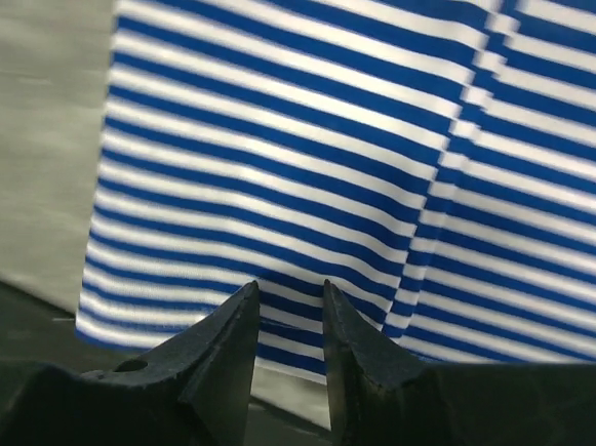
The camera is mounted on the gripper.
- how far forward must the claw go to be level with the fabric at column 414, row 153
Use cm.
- 2.5 cm
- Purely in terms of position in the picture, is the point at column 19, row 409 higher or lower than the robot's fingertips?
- lower
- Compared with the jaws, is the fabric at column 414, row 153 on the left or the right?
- right
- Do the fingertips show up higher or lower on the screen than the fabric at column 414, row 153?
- lower
